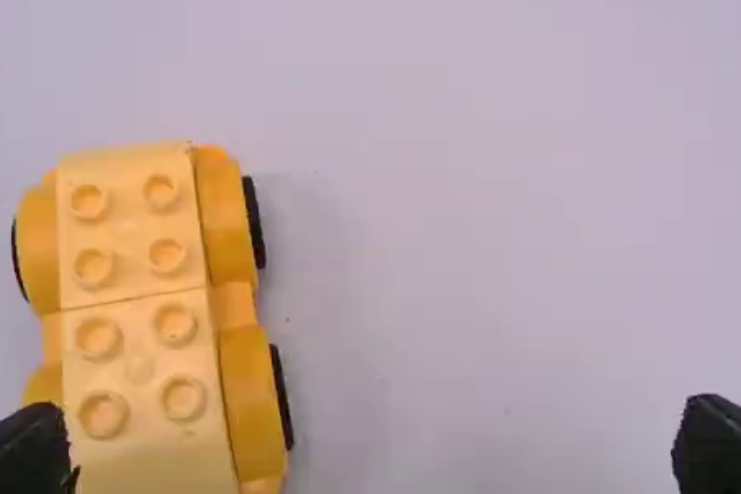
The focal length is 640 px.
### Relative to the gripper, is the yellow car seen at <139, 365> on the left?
yes

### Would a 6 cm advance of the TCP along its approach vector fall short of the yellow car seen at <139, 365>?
no

